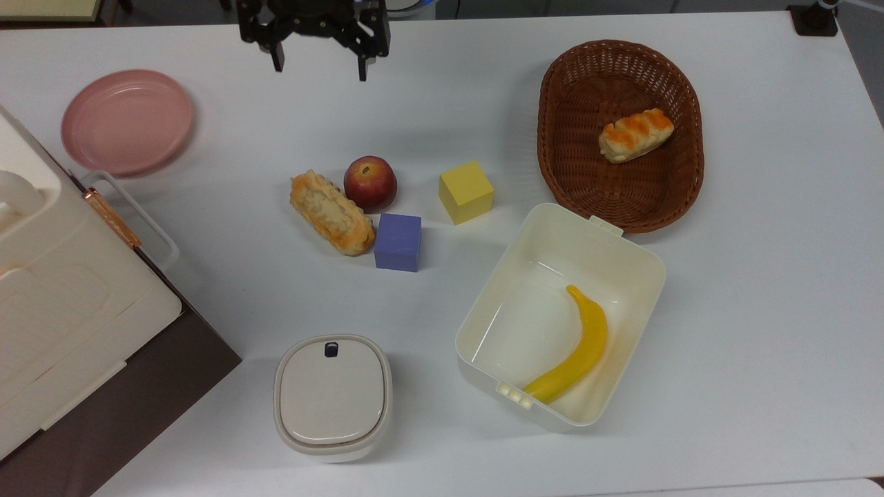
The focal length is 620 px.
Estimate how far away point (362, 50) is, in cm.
64.0
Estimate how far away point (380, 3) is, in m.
0.604
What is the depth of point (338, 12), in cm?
59.7
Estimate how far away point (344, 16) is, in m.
0.600
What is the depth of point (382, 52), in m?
0.640
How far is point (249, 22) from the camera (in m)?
0.616
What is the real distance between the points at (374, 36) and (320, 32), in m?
0.055
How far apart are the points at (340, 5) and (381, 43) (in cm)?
5.7
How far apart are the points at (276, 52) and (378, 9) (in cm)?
13.0
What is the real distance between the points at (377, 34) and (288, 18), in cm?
8.8
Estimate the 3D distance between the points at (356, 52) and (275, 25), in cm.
8.5
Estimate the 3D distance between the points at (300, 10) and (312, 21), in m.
0.047
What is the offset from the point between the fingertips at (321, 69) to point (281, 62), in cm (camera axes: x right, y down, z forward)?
-4.3, -0.6, -0.6
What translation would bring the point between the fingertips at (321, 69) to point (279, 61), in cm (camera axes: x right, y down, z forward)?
-4.3, -0.5, -1.5
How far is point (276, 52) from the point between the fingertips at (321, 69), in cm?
5.3
